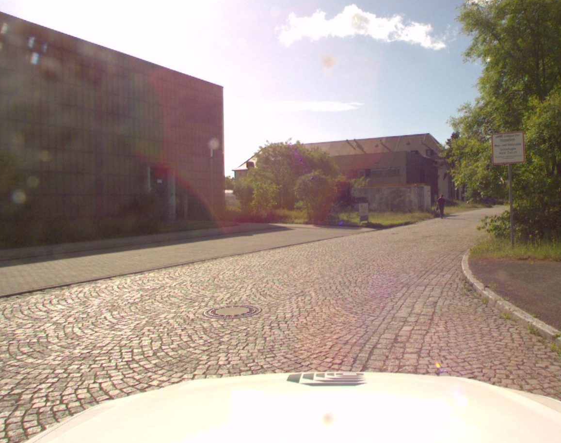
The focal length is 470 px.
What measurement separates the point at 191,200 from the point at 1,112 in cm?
1356

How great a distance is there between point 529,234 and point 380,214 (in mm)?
23927

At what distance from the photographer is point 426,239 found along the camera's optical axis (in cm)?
1679

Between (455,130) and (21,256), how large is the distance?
46.4ft

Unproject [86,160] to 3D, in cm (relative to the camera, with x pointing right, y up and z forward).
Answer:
(-1057, 336, 2687)

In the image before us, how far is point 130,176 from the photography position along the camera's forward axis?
29335mm

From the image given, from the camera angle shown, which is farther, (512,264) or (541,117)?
(541,117)

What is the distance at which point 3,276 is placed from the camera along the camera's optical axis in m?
10.1

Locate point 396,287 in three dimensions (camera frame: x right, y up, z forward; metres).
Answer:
(1.99, -1.09, 7.89)

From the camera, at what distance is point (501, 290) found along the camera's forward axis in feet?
22.5

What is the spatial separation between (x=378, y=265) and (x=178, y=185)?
24534 millimetres

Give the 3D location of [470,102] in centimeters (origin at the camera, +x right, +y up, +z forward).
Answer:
(671, 413, 1576)

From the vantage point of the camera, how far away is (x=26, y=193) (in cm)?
2404

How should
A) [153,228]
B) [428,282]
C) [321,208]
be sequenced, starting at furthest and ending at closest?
[321,208], [153,228], [428,282]

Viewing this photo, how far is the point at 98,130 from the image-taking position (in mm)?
27364

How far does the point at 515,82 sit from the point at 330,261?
7573mm

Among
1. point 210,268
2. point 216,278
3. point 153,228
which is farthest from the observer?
point 153,228

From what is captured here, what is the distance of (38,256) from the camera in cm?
1365

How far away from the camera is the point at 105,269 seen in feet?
35.4

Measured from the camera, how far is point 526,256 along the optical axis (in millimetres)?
10248

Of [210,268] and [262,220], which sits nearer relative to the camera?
[210,268]

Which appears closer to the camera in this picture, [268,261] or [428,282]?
[428,282]

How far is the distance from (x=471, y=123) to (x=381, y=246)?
5308 millimetres
